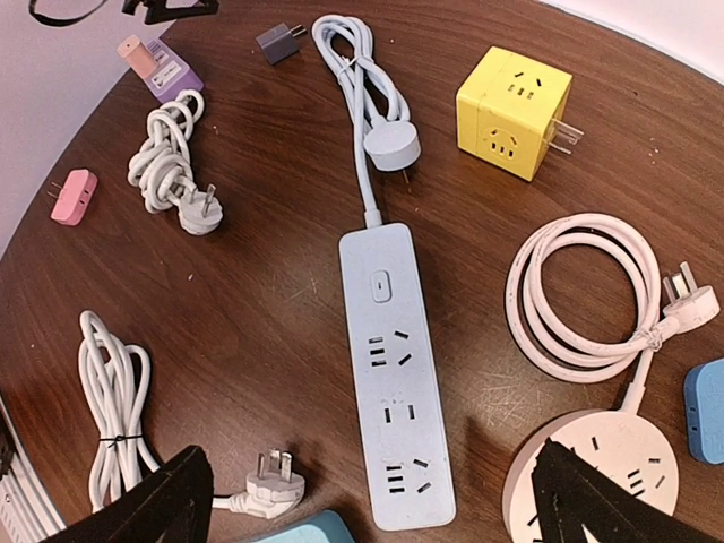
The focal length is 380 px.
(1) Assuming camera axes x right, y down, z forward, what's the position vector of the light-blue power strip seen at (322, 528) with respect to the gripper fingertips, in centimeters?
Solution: -2.6, 8.8, 8.5
